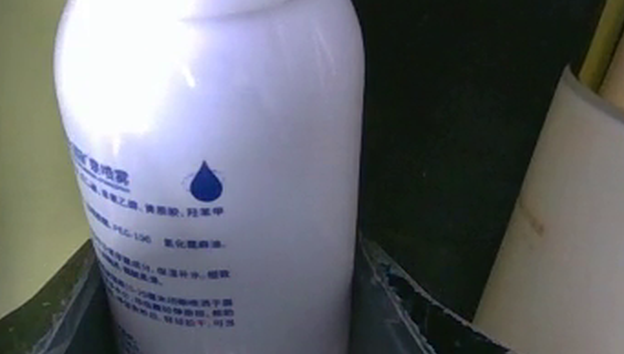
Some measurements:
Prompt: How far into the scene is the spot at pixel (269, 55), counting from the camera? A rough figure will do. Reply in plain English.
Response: That's 9 centimetres.

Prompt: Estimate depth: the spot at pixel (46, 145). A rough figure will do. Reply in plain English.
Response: It's roughly 13 centimetres from the lens.

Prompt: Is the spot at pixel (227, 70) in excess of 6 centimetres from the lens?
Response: Yes.

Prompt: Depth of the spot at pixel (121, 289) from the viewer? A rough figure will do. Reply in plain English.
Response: The camera is 11 centimetres from the spot at pixel (121, 289).

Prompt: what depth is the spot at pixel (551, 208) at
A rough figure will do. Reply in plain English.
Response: The spot at pixel (551, 208) sits about 12 centimetres away.

